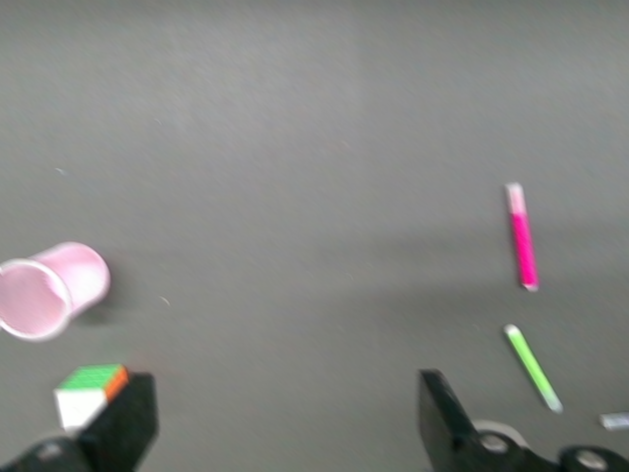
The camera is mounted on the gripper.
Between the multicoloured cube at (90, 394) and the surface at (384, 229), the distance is 16.2 in.
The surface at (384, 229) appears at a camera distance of 21.7 in.
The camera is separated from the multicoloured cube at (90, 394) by 21.6 in.
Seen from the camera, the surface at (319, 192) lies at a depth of 21.4 in.
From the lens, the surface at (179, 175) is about 21.5 in away.
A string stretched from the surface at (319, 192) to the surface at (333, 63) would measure 5.9 in.
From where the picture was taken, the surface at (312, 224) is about 21.8 in away.
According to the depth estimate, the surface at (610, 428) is 23.1 in from the camera.
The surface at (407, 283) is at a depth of 22.2 in.
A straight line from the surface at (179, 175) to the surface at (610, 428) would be 25.2 in long.
